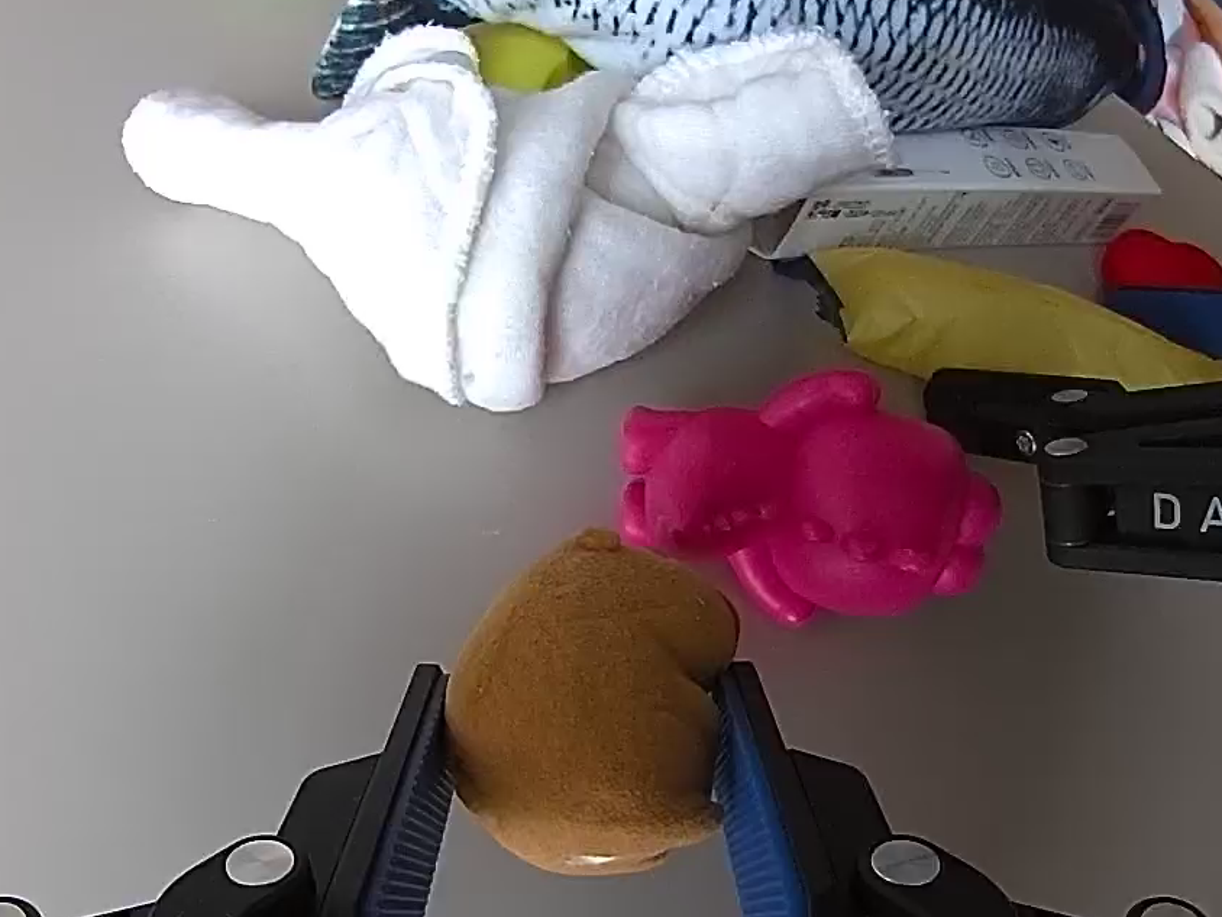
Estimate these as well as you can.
Suppose the left side of the image were blacked out. Would the red heart be hidden? No.
If the pink toy and the red heart were both pushed rightward across the camera's view, which of the red heart or the pink toy would be in the lead? The red heart.
Where would you grab the pink toy, its left or right side, to pull it in toward the middle of the image? Left.
If the image is revealed gradually from the bottom up, which of the plush fish or the pink toy appears last? The plush fish.
